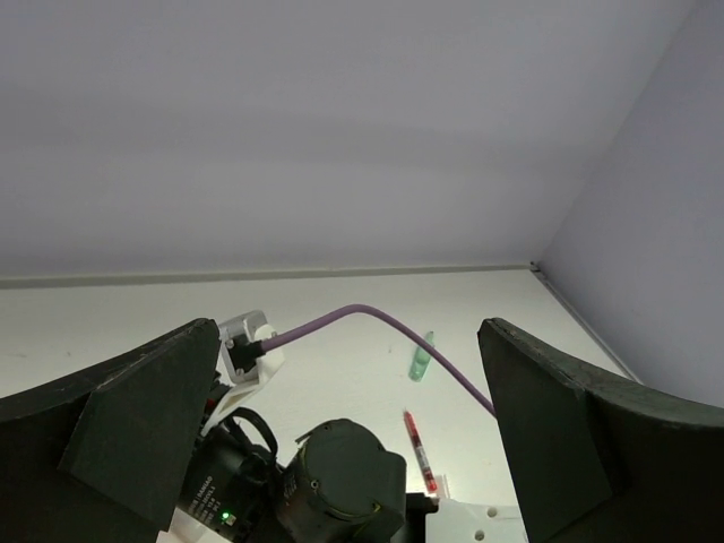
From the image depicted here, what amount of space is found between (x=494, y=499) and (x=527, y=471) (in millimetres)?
542

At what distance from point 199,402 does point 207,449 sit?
0.573ft

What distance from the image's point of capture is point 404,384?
68.8cm

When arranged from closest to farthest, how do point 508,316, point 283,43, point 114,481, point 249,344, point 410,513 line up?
point 114,481, point 249,344, point 410,513, point 283,43, point 508,316

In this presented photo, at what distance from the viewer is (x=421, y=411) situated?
2.153 ft

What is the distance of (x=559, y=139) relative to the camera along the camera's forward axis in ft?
2.847

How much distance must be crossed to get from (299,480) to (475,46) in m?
0.682

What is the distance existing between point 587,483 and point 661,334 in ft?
3.038

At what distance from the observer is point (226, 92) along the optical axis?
0.614 m

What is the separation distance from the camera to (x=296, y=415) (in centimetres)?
60.1

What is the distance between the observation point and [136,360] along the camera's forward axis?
0.104 metres

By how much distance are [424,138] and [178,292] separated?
1.607 ft

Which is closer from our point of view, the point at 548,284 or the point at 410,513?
the point at 410,513

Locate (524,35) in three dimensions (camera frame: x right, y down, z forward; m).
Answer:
(0.254, -0.387, 0.701)

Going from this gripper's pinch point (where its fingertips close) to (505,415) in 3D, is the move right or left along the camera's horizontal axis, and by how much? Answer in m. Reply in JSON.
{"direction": "right", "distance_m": 0.046}

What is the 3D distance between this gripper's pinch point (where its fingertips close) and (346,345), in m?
0.579

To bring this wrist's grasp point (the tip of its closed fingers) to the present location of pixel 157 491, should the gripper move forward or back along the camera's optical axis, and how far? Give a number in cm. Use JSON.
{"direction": "back", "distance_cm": 4.2}

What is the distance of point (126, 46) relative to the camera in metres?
0.540

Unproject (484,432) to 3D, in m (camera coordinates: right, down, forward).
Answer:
(0.178, 0.230, 0.656)

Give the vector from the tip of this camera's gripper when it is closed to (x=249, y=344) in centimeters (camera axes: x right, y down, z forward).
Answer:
(-6.8, 2.6, 13.2)

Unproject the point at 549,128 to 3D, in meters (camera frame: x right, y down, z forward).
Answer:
(0.351, -0.286, 0.840)

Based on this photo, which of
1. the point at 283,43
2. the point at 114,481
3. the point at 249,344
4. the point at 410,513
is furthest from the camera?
the point at 283,43

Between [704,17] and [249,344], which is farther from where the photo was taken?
[704,17]

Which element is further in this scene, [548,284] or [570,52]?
[548,284]

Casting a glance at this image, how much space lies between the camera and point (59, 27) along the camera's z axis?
1.668ft

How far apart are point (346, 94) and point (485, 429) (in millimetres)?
547

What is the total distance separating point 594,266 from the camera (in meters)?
0.966
